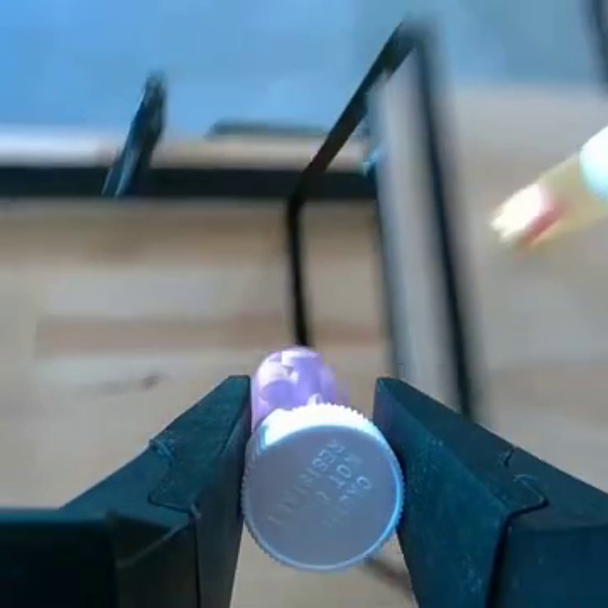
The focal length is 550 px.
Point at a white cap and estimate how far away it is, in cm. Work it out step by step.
Pixel: (323, 483)
Opposite edges: (322, 404), (322, 570)
Size in pixels = 570 − 404 = 166 px
Physical size ≈ 2.6 cm
Depth = focal length × physical size / size in pixels = 550 × 2.6 / 166 = 8.6 cm
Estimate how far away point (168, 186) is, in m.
0.341
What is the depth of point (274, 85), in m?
1.308
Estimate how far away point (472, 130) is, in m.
0.230
